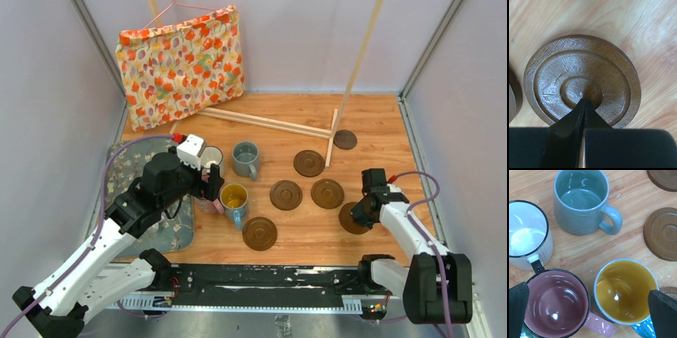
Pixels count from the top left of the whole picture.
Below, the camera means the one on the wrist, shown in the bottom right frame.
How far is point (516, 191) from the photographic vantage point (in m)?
0.42

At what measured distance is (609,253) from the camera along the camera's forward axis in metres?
0.40

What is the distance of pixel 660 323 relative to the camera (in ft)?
0.40

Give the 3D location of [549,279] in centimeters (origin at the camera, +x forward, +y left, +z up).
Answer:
(29.3, 6.2, -3.7)

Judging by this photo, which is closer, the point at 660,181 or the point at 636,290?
the point at 636,290

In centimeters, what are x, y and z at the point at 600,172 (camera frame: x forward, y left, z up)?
(35.0, -1.2, 13.4)

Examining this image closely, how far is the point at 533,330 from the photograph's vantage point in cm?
24.1

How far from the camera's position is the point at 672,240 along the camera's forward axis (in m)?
0.41

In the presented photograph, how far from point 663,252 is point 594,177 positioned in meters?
0.19

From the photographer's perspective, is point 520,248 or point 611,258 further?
point 611,258

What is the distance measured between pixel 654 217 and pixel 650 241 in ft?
0.17

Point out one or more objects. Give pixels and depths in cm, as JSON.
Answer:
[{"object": "pink mug", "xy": [556, 303], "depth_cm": 35.8}]

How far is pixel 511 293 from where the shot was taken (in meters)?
0.12

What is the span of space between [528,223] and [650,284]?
216mm

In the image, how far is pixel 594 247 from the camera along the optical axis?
401mm

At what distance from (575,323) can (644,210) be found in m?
0.26

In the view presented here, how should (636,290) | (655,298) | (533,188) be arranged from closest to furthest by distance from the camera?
(655,298)
(636,290)
(533,188)

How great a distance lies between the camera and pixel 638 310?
0.31 metres
